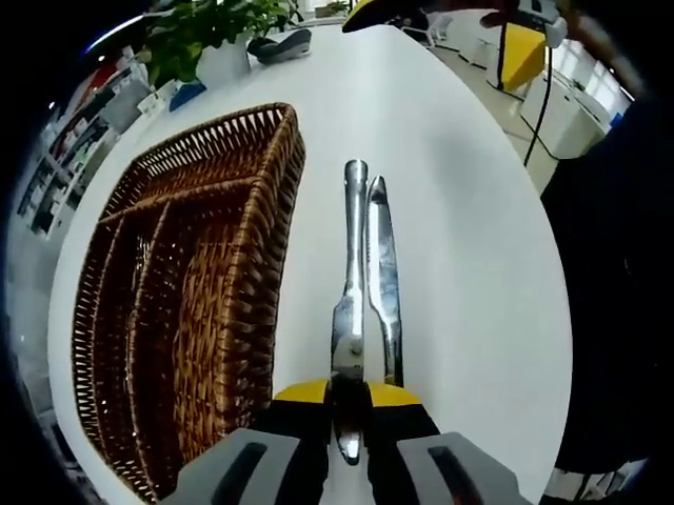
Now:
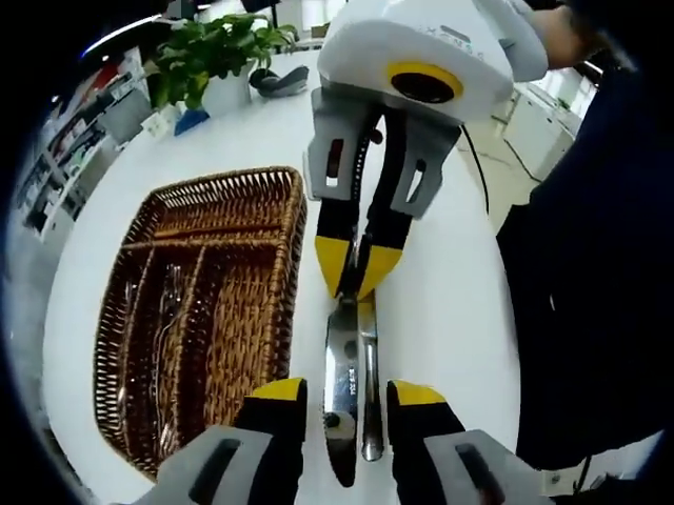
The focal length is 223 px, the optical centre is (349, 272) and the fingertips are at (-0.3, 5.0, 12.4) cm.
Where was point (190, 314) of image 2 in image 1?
[147, 288]
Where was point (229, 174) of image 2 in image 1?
[210, 122]
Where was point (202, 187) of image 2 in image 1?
[184, 144]
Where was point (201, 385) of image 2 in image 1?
[167, 381]
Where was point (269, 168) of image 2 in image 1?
[256, 108]
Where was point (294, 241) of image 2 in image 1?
[283, 185]
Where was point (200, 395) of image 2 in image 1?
[167, 394]
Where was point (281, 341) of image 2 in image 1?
[258, 324]
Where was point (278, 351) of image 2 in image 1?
[251, 340]
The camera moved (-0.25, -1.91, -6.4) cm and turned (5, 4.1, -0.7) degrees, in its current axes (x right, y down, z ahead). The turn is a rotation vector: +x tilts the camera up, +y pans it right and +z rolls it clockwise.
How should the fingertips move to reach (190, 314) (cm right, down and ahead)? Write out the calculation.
In image 1: (147, 288)
Lens distortion: too large to triangulate
Estimated depth ≈ 15.2 cm
Right of the camera ≈ -13.6 cm
Down from the camera ≈ 3.5 cm
Offset = (right, down, depth) - fingertips = (-13.6, 3.5, 15.2) - (-0.3, 5.0, 12.4) = (-13.3, -1.5, 2.8) cm
Would closing now pinch that exact spot? no
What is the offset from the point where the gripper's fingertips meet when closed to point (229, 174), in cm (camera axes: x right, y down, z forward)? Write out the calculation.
In image 1: (210, 122)
Lens distortion: too large to triangulate
Estimated depth ≈ 21.2 cm
Right of the camera ≈ -14.0 cm
Down from the camera ≈ -11.4 cm
Offset = (right, down, depth) - fingertips = (-14.0, -11.4, 21.2) - (-0.3, 5.0, 12.4) = (-13.7, -16.4, 8.8) cm
Would closing now pinch that exact spot? no
